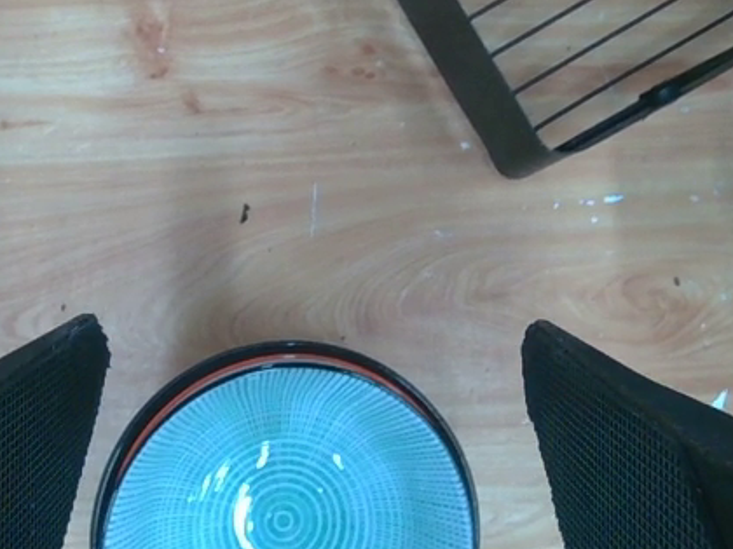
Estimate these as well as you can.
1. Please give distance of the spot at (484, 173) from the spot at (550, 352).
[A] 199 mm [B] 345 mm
[A] 199 mm
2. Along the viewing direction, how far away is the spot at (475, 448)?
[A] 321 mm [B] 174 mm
[A] 321 mm
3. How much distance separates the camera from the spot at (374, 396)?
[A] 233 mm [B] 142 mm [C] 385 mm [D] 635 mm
[A] 233 mm
